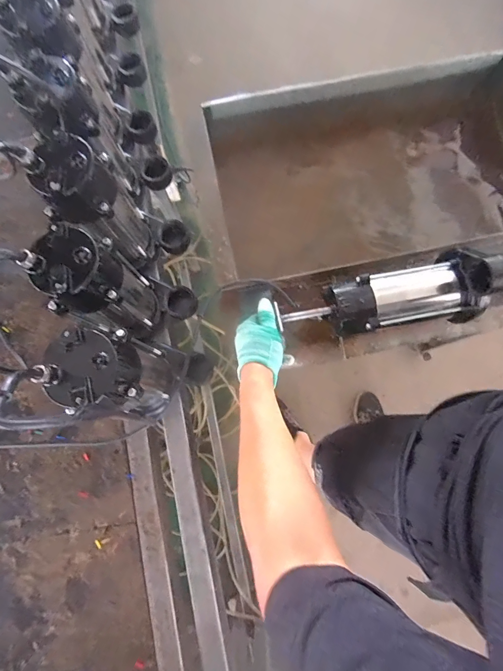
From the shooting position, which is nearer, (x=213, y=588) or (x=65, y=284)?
(x=65, y=284)

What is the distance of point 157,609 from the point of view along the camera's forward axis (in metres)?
0.51

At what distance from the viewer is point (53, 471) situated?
0.55 metres

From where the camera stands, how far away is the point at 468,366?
130.4cm

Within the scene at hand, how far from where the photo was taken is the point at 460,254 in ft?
1.70

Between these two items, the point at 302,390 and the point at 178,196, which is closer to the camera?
the point at 178,196

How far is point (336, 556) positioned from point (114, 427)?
1.319 ft

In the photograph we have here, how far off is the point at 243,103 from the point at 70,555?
0.90 m

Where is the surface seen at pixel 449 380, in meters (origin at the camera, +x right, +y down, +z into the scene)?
(0.764, 0.175, 1.286)

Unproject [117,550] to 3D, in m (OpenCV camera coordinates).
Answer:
(-0.210, 0.338, 0.524)

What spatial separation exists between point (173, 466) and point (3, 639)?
0.34 meters

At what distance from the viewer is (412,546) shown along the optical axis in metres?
0.43

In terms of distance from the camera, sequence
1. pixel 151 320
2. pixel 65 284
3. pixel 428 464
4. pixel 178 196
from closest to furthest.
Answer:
pixel 65 284 < pixel 428 464 < pixel 151 320 < pixel 178 196

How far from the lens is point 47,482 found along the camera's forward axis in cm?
54.7

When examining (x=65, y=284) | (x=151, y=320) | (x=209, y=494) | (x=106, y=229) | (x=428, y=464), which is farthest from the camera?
(x=209, y=494)

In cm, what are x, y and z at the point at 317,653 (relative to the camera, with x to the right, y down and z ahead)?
(4.6, 22.1, 23.1)

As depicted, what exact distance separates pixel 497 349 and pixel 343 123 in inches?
41.35

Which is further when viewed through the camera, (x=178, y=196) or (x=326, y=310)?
(x=178, y=196)

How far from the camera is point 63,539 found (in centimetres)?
53.4

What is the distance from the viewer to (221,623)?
49.5cm

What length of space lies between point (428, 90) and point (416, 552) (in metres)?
0.90

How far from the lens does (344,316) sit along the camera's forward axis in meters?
0.52

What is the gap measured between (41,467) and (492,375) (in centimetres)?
147.3
